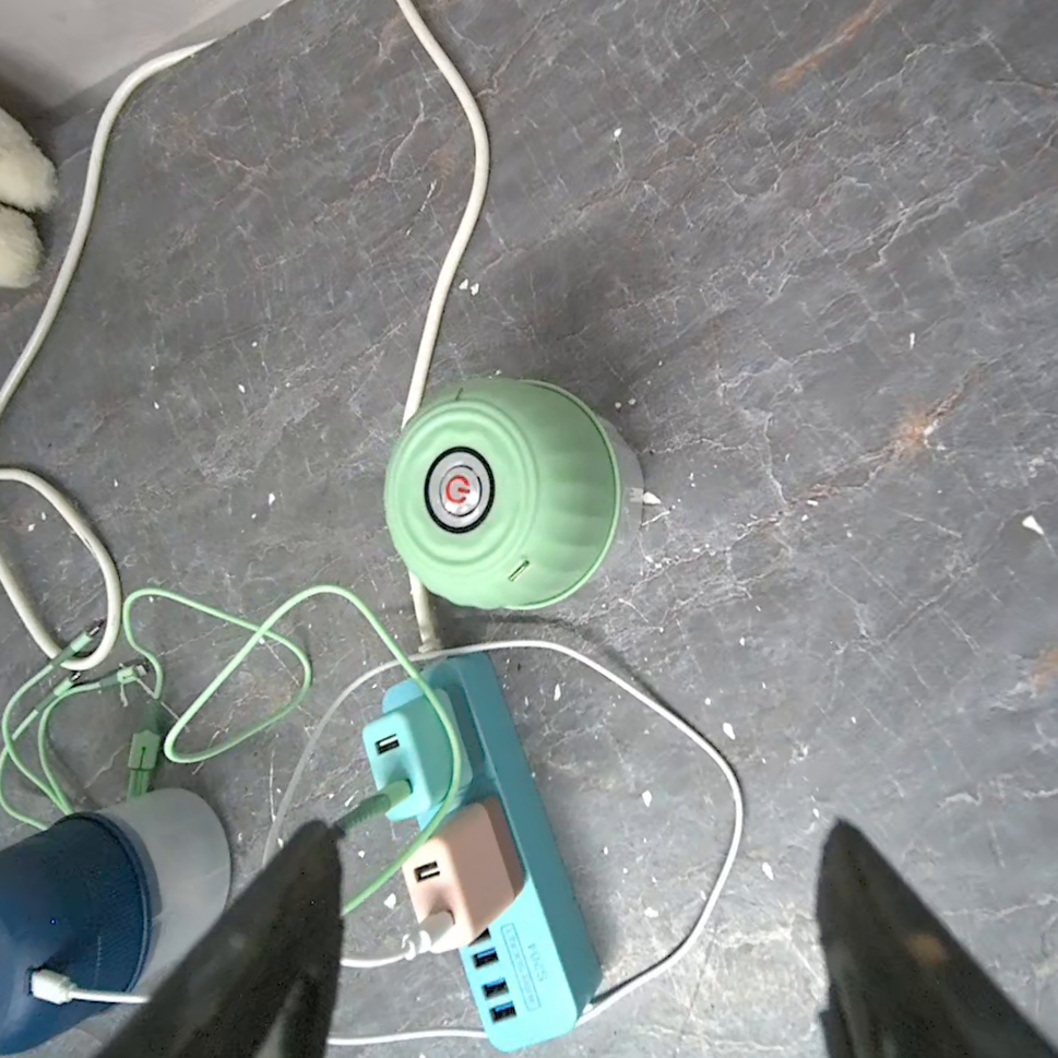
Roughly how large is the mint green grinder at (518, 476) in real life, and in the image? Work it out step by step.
Real span ~ 8.7 cm
Edges: (428, 588), (581, 401)
Span in pixels = sqrt((581 - 428)**2 + (588 - 401)**2) = 242 px
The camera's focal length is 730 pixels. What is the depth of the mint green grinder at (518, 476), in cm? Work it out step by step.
Distance from the camera = focal length * real span / span in pixels = 730 * 8.7 / 242 = 26.2 cm
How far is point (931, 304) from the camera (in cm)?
31.7
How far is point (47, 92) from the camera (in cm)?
54.1
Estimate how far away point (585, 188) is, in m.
0.380
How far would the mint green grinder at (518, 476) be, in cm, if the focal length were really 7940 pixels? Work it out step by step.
Distance from the camera = focal length * real span / span in pixels = 7940 * 8.7 / 242 = 285.4 cm
